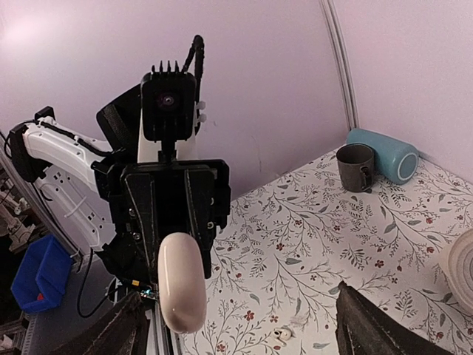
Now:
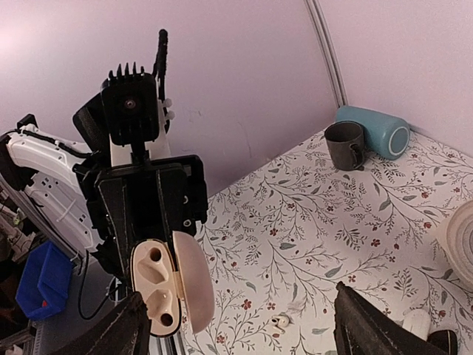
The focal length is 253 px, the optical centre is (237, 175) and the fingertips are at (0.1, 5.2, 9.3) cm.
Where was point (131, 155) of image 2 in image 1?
[159, 153]
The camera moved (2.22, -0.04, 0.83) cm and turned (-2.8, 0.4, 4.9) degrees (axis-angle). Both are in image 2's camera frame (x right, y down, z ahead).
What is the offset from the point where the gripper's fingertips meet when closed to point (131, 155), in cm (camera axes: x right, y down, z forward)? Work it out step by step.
In image 1: (159, 153)
Lens distortion: too large to triangulate
Depth ≈ 19.2 cm
Right of the camera ≈ -8.5 cm
Down from the camera ≈ -1.6 cm
From the fingertips = (right, down, depth) - fingertips = (-8.5, -1.6, 19.2) - (0.1, 5.2, 9.3) = (-8.6, -6.8, 9.9) cm
Would the fingertips close on that exact spot? no
